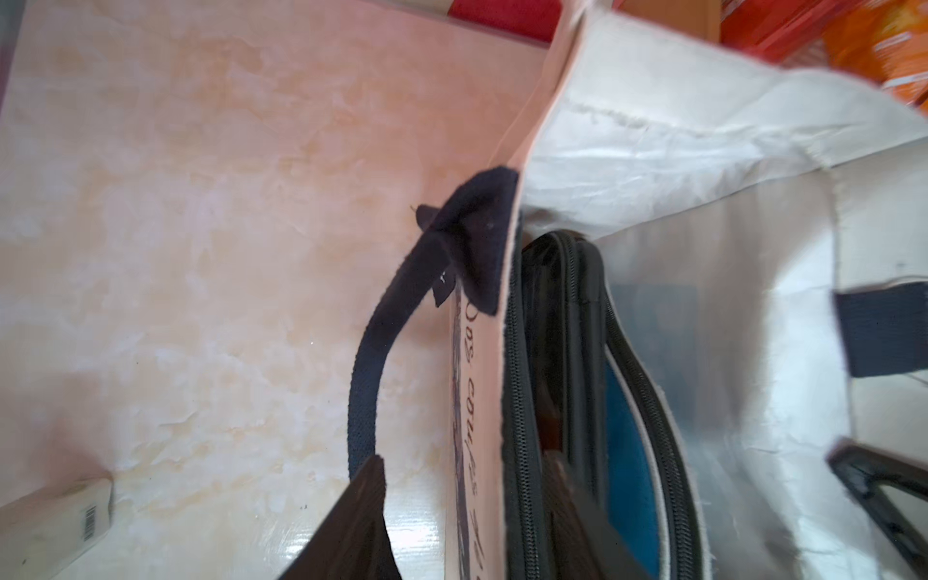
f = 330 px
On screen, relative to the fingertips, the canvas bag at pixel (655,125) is higher.
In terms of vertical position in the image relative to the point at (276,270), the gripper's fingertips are further down.
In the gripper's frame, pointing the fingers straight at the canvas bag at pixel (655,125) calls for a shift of 6.8 centimeters to the right and 8.3 centimeters up.
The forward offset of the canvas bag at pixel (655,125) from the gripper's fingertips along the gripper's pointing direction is 6.1 centimeters.
